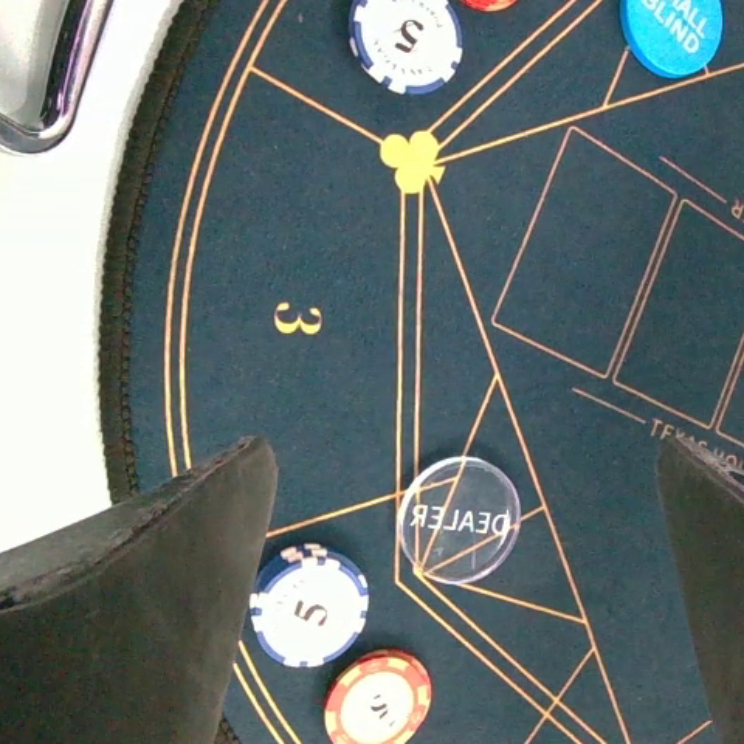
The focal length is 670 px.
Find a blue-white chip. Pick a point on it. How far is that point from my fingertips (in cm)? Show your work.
Where the fingertips would meet: at (458, 452), depth ≈ 14.9 cm
Blue-white chip: at (408, 45), depth ≈ 23.6 cm
Ahead = object depth − fingertip depth = 23.6 − 14.9 = 8.7 cm
Right of the fingertips ≈ -1.9 cm
Down from the fingertips ≈ -13.4 cm
Total distance = √(ahead² + right² + down²) = √(8.7² + (-1.9)² + (-13.4)²) = 16.1 cm
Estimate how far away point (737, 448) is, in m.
0.319
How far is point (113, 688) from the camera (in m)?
0.084
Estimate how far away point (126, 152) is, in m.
0.215
